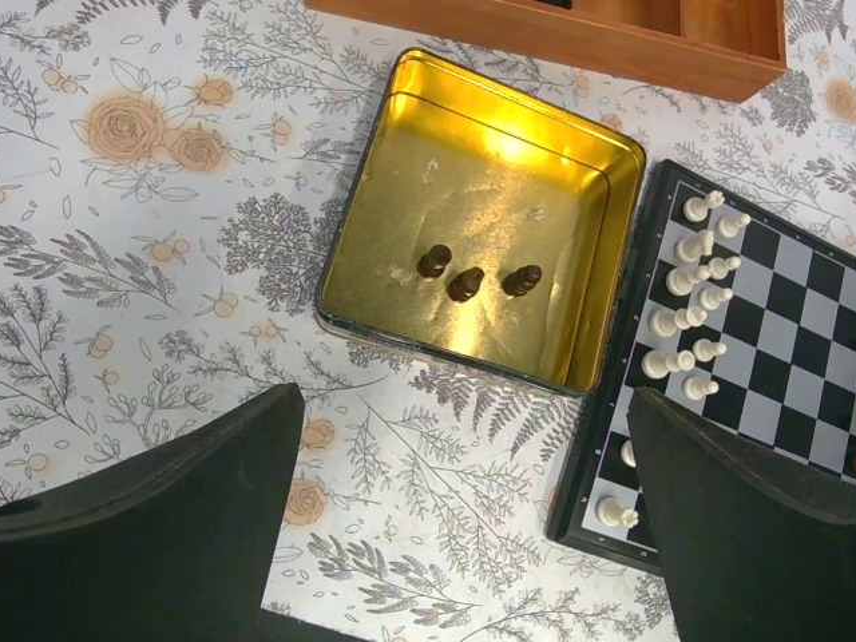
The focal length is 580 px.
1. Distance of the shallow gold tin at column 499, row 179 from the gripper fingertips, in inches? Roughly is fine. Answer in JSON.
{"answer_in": 11}
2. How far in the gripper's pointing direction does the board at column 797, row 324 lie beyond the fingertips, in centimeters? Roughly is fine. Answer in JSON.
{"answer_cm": 20}
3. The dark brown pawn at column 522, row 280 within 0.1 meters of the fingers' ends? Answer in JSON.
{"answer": false}
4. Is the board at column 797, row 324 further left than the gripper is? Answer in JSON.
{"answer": false}
